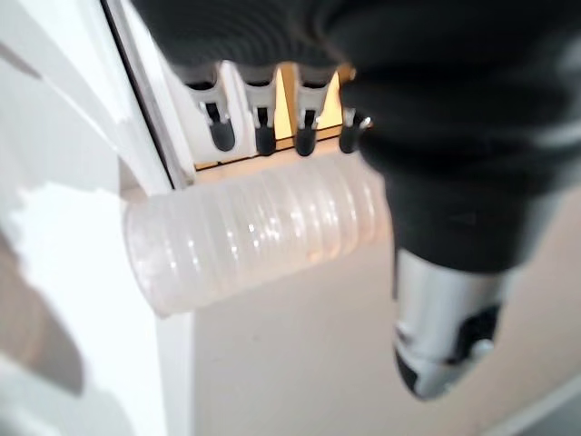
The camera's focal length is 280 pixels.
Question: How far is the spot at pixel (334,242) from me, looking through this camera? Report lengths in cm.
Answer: From the lens, the spot at pixel (334,242) is about 15.1 cm away.

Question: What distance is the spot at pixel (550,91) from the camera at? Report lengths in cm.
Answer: The spot at pixel (550,91) is at a depth of 4.2 cm.

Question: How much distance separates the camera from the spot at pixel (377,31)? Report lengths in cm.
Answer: In this image, the depth of the spot at pixel (377,31) is roughly 4.7 cm.

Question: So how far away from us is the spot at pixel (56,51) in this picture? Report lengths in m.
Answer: The camera is separated from the spot at pixel (56,51) by 0.120 m.

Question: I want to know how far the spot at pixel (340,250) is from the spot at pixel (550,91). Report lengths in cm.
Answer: The Euclidean distance from the spot at pixel (340,250) to the spot at pixel (550,91) measures 11.7 cm.

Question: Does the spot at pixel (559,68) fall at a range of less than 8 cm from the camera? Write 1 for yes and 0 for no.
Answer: 1

